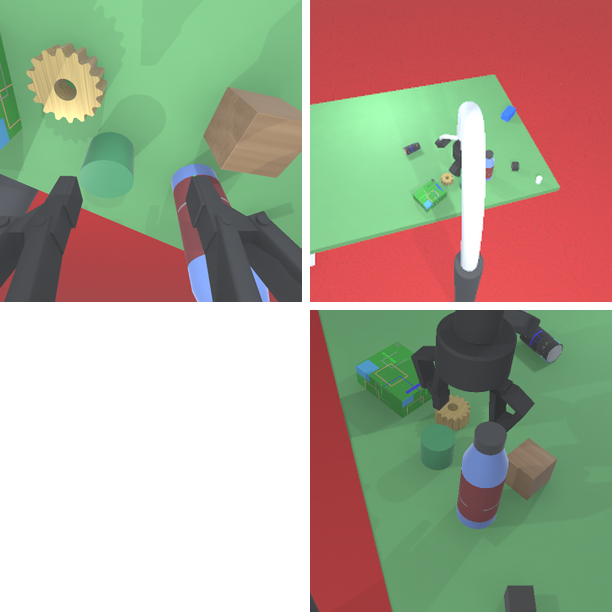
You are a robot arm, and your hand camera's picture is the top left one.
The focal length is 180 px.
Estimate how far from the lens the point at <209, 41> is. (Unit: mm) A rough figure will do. 120
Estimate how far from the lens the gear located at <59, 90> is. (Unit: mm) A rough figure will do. 117
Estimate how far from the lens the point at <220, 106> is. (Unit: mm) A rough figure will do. 145
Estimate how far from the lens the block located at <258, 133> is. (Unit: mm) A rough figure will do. 113
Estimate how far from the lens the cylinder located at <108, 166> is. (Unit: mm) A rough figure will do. 130
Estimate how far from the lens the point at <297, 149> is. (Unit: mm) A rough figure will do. 123
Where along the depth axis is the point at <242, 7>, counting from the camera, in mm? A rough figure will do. 111
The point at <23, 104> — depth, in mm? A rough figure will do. 136
